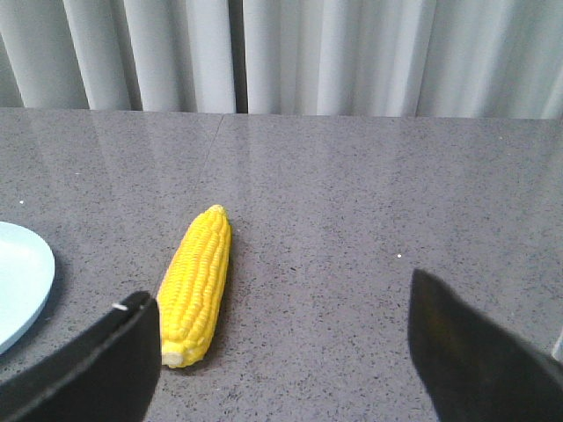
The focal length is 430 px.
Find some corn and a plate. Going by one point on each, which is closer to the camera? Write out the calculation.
Corn: pixel (190, 292), depth ≈ 32.4 cm
Plate: pixel (26, 255), depth ≈ 41.2 cm
Depths: 32.4 < 41.2
Closer: corn
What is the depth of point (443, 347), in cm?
9.6
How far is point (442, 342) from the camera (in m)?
0.096
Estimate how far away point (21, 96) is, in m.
0.713
